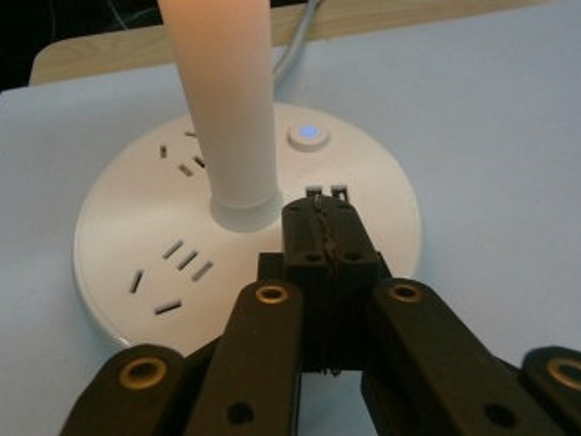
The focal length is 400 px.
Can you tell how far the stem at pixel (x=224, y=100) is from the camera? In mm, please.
90 mm
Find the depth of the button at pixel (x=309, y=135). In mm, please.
151 mm
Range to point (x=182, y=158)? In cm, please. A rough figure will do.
15 cm
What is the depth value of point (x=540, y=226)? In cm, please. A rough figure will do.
17 cm
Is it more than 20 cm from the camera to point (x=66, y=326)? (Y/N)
N
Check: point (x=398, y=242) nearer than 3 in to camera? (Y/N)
N
